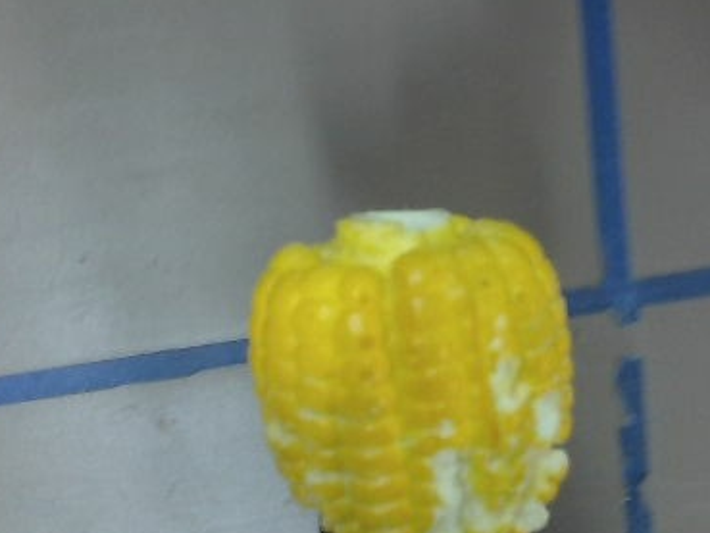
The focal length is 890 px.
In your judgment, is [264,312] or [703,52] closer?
[264,312]

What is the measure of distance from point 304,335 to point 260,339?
1.4 cm

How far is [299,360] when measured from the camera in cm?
13.5

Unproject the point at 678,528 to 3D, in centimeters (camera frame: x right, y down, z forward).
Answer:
(11.6, 9.4, 32.3)

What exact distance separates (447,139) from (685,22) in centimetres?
8.3

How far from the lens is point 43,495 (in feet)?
1.02

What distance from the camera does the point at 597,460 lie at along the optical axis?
31.5 centimetres

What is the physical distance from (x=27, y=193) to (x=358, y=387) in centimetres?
19.3

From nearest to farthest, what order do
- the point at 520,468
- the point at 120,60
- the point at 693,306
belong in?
the point at 520,468 < the point at 120,60 < the point at 693,306

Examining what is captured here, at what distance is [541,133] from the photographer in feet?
0.94

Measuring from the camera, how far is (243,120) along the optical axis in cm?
28.3

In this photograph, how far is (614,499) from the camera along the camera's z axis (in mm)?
319

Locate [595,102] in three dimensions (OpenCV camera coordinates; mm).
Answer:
(77, -52, 285)

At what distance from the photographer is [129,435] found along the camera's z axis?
0.31 metres

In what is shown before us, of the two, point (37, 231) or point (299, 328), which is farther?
point (37, 231)

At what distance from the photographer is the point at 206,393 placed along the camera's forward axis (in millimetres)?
305

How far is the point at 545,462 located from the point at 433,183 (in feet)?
0.53

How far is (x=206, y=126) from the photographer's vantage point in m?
0.28

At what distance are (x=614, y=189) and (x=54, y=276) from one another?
7.32 inches

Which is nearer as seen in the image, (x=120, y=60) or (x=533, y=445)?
(x=533, y=445)

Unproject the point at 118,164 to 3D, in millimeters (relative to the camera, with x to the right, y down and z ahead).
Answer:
(-76, -33, 285)

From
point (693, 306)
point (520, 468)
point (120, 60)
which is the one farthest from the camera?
point (693, 306)

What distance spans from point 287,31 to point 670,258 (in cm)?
14.6
